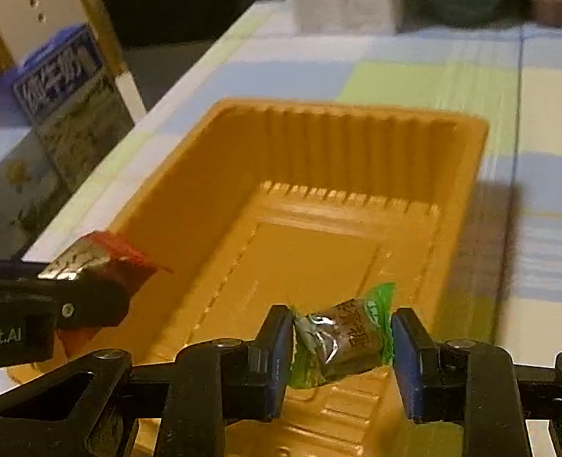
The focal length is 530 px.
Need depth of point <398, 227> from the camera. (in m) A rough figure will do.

0.37m.

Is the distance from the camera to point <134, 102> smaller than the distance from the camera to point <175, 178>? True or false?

False.

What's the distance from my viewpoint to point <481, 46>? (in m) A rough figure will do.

0.53m.

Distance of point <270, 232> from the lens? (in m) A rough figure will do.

0.40m.

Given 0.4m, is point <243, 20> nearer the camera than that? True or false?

False.

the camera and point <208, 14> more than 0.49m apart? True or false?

True.

